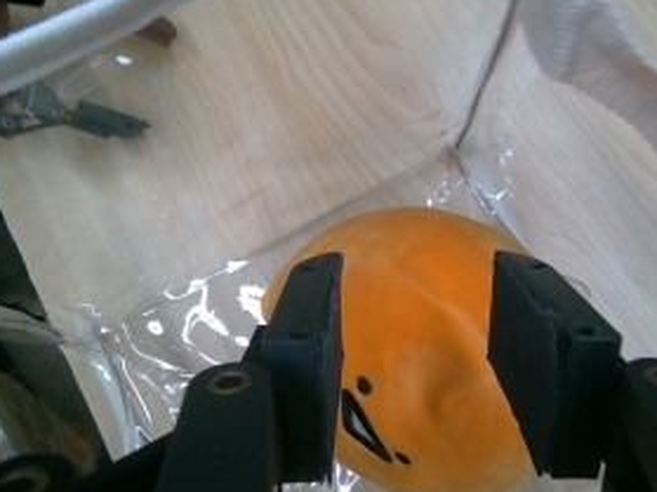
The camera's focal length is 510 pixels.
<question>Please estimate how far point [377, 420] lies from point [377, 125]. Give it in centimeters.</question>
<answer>Estimated: 19.3 cm.</answer>
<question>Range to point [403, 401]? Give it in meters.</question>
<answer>Roughly 0.155 m from the viewpoint.</answer>
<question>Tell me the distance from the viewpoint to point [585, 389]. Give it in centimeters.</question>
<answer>Close to 7.2 cm.</answer>
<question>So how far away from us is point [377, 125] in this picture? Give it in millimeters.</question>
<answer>I'd estimate 305 mm.</answer>
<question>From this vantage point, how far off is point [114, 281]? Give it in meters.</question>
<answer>0.308 m from the camera.</answer>
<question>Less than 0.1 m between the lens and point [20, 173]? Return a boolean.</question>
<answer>false</answer>
